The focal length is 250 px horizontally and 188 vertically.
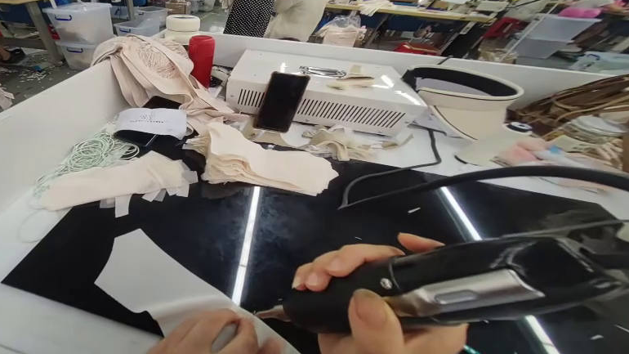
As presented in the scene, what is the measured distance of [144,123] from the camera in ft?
1.267

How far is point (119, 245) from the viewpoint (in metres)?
0.262

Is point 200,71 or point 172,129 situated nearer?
point 172,129

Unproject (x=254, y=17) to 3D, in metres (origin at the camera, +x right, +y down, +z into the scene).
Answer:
(-0.400, -1.675, 1.854)

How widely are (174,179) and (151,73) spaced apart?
0.971 ft

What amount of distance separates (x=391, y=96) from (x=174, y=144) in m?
0.460

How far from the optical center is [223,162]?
1.193 feet

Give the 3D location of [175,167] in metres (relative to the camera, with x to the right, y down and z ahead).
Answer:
(-0.206, -0.015, 0.359)

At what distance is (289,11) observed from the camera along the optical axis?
2081mm

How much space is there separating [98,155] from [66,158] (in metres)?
0.054

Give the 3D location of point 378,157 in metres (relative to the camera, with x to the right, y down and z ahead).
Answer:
(0.113, -0.056, 0.607)

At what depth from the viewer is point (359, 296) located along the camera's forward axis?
0.166 meters

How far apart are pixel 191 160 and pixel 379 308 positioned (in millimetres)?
397

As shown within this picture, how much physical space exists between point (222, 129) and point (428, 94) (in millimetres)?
480

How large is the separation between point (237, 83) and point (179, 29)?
288mm

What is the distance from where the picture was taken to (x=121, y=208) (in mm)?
293

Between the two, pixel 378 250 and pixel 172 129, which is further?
pixel 172 129

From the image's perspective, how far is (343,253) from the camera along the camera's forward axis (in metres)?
0.206

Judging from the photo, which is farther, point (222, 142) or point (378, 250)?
point (222, 142)

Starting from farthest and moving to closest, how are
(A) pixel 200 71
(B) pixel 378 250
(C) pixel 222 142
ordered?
(A) pixel 200 71, (C) pixel 222 142, (B) pixel 378 250

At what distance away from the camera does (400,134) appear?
2.346 ft

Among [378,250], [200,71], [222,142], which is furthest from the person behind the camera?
[200,71]

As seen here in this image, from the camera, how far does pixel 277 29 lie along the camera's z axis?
2.140 meters
